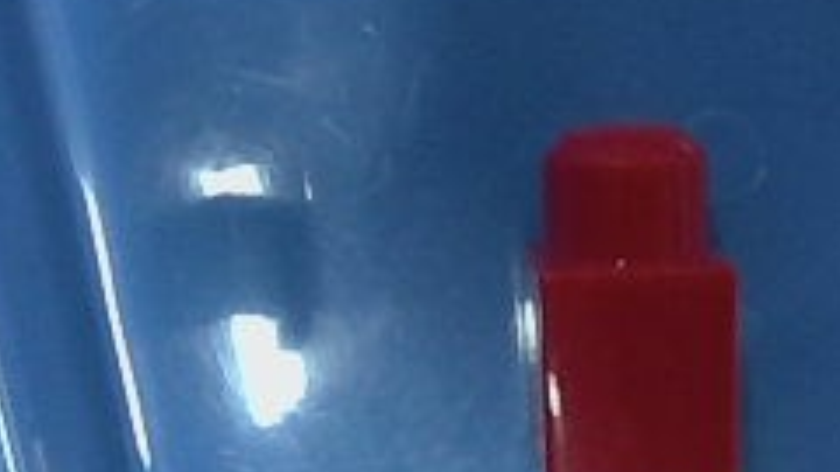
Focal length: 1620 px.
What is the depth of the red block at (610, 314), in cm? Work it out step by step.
Real size ≈ 3.1 cm
Edge pixels: (541, 317), (737, 311)
Size in pixels = √((737 - 541)² + (317 - 311)²) = 196 px
Depth = focal length × real size / size in pixels = 1620 × 3.1 / 196 = 25.6 cm
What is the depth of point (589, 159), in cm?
25.7
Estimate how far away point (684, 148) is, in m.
0.262
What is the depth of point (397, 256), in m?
0.275
